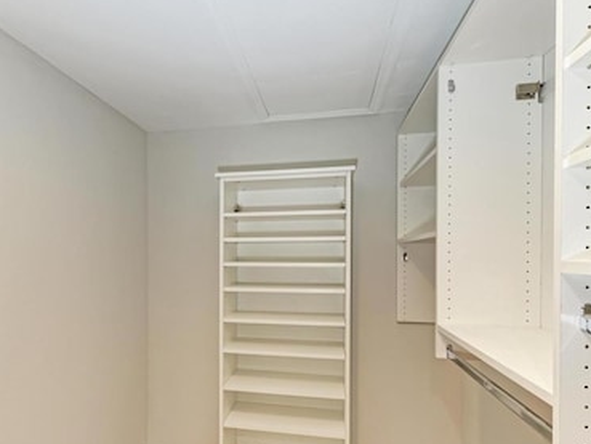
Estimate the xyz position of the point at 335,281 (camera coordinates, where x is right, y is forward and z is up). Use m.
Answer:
(0.23, 2.43, -0.39)

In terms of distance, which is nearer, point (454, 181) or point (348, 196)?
point (454, 181)

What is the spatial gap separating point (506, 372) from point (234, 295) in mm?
1697

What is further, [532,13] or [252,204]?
[252,204]

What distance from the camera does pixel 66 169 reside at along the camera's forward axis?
5.62ft

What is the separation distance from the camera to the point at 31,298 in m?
1.42

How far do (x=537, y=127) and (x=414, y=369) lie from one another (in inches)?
57.1

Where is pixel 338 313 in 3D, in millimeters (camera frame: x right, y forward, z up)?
(250, 2401, -596)

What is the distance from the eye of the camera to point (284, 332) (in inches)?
97.4

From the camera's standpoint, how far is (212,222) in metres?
2.51

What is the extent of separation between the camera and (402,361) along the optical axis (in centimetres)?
235

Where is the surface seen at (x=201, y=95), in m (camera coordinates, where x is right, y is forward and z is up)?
(-0.56, 2.11, 0.70)

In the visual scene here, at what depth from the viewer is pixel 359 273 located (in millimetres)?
2424

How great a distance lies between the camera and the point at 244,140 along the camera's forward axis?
2555 millimetres

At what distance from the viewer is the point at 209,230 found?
251 cm

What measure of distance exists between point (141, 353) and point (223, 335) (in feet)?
2.16

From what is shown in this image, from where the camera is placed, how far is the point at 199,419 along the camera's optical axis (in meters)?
2.38

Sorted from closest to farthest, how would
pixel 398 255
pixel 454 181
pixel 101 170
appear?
1. pixel 454 181
2. pixel 101 170
3. pixel 398 255

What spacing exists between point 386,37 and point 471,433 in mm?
2073

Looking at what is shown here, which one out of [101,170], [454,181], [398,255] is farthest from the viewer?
[398,255]

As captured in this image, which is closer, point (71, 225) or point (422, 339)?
point (71, 225)

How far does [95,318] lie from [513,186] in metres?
2.06

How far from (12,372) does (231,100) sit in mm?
1757
